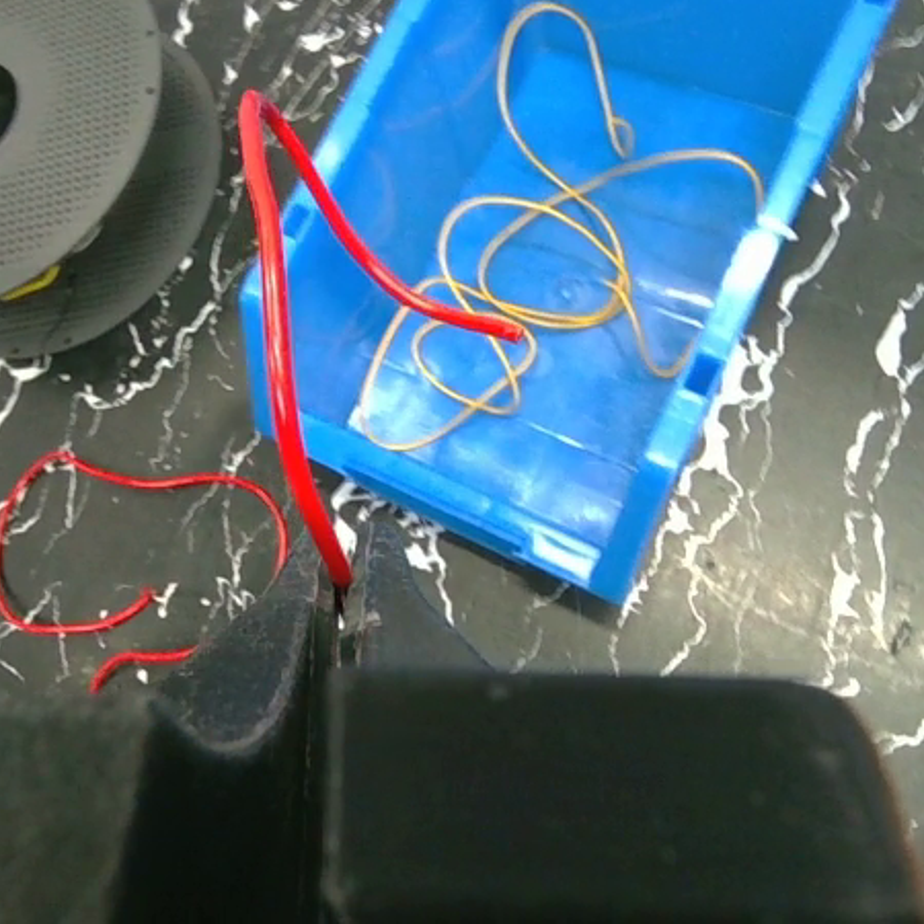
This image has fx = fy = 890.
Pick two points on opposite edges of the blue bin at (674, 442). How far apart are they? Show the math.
Real size ≈ 15.1 cm
Opposite edges: (352, 84), (769, 273)
Apparent size = √((769 - 352)² + (273 - 84)²) = 458 px
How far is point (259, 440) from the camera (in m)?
0.407
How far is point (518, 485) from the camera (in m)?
0.370
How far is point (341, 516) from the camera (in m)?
0.389
